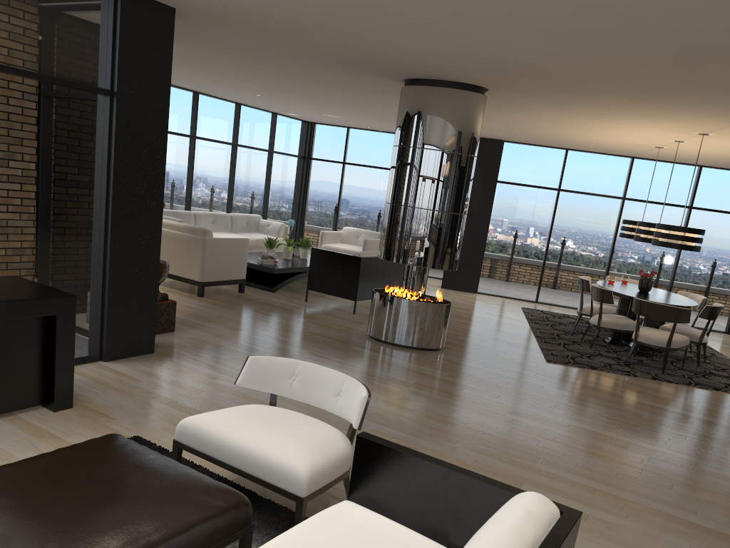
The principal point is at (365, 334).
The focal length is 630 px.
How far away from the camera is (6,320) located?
354 cm

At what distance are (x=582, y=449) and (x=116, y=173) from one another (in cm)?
399

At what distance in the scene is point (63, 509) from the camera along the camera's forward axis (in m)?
2.05

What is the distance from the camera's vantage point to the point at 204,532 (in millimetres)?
2186

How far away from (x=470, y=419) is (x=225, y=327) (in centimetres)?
298

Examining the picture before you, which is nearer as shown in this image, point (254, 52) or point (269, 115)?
point (254, 52)

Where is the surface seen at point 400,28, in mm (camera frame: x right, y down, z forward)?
(249, -2159, 4442)

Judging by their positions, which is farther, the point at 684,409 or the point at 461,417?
the point at 684,409

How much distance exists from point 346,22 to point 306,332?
3.31 metres

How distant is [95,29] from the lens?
4396mm

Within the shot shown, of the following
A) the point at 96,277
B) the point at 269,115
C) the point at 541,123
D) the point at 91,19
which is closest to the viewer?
the point at 91,19

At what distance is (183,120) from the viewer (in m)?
10.1

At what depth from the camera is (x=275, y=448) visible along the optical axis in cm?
281

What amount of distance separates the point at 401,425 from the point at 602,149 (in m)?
7.73

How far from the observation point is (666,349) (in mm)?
7187

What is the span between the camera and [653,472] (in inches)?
171

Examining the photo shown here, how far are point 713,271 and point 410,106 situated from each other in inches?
286

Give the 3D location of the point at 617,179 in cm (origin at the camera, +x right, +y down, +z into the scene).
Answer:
(436, -267, 1086)

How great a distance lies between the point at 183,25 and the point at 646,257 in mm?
8716

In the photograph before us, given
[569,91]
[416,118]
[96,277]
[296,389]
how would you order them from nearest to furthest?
[296,389]
[96,277]
[569,91]
[416,118]

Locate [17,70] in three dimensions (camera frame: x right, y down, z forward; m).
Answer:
(-2.20, -1.66, 3.98)

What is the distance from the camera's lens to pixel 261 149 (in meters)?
11.7
